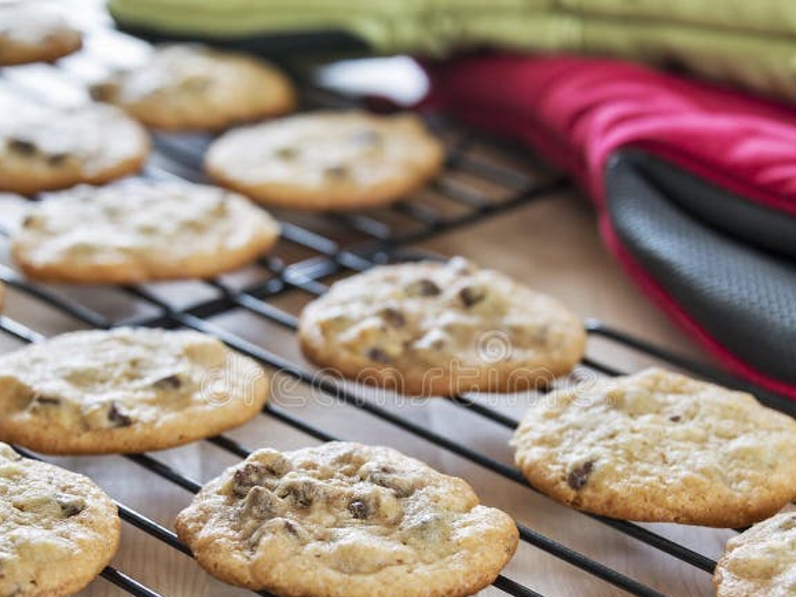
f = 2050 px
**In this picture, how far from the camera is the golden brown cookie seen at (347, 530)?**
41.3 cm

